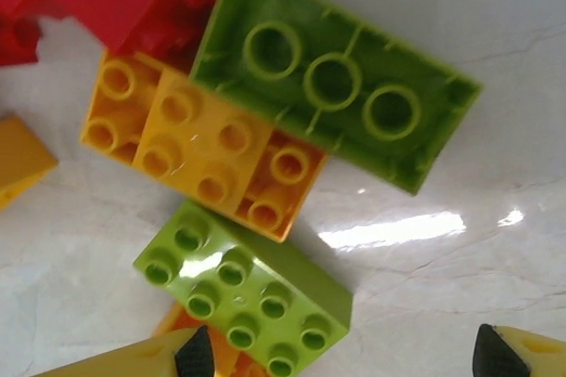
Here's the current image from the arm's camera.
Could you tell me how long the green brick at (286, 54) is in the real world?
6.2 cm
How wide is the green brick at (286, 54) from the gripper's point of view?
3.1 cm
